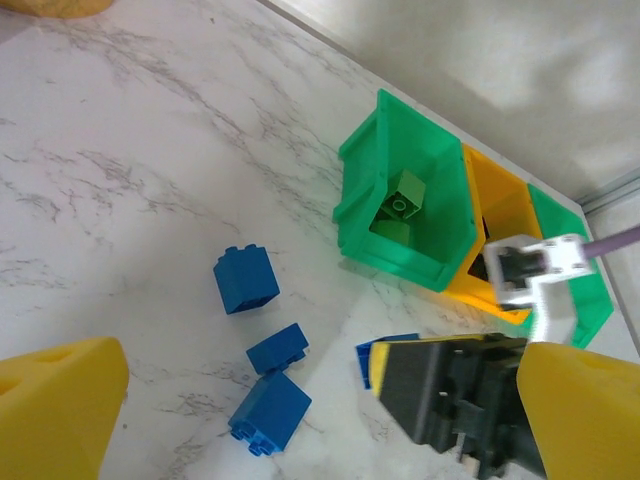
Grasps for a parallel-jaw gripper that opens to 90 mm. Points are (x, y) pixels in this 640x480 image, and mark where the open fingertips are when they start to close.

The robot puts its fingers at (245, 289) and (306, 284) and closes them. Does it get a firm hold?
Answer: No

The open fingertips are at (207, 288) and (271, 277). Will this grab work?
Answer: Yes

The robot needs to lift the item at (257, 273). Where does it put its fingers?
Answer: [[191, 296], [282, 270]]

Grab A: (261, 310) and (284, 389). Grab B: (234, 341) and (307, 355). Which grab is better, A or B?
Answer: B

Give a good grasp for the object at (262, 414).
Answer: [[233, 384], [301, 370]]

